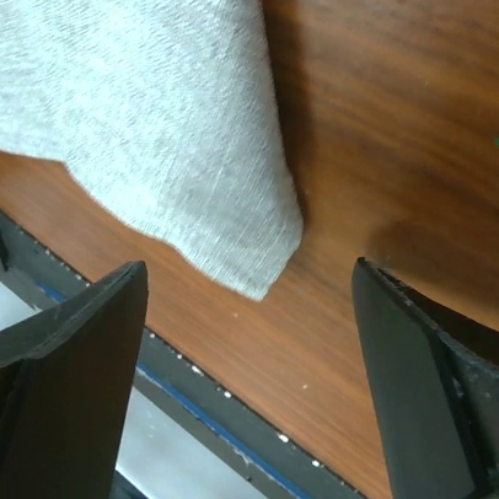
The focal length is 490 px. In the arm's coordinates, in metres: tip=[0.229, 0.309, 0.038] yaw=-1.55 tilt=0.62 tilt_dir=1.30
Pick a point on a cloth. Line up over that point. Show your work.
Cloth: pixel (89, 38)
Where the gripper would land: (275, 241)
Error right in the image ~ -0.068 m
Error up in the image ~ 0.053 m
Image right, in the arm's axes = (cos(yaw), sin(yaw)) = (cos(-1.55), sin(-1.55)) = (0.021, -1.000)
Image up, in the arm's axes = (-sin(yaw), cos(yaw)) = (1.000, 0.021)
Move = error right * image right + error up * image up = -0.068 * (0.021, -1.000) + 0.053 * (1.000, 0.021) = (0.052, 0.069) m
Target = tip + move = (0.229, 0.309) + (0.052, 0.069) = (0.281, 0.378) m
Length of the move = sqrt(0.052**2 + 0.069**2) = 0.086 m
Already lined up (within 0.02 m)? 0.086 >= 0.02, so no
